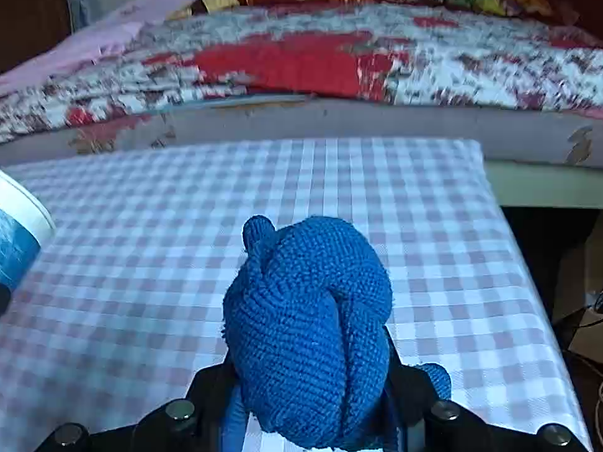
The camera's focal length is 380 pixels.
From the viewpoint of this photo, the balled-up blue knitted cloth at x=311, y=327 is 3.3 inches away.
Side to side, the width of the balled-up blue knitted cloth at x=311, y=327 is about 1.6 inches.
